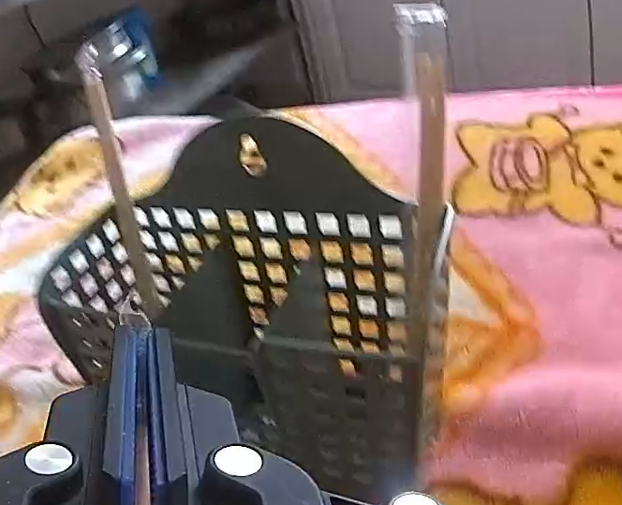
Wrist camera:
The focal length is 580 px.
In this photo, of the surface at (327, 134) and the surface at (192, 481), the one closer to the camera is the surface at (192, 481).
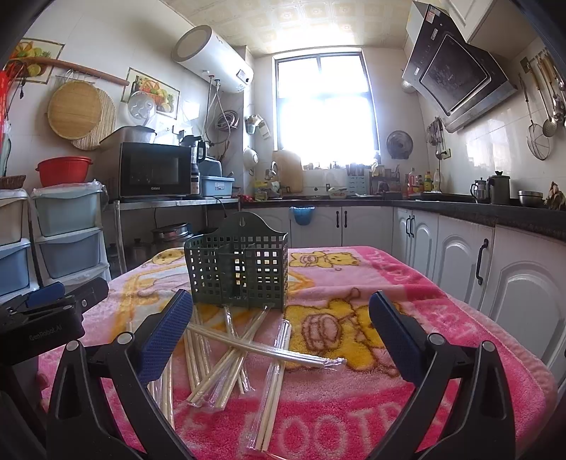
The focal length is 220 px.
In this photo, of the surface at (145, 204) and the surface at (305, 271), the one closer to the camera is the surface at (305, 271).
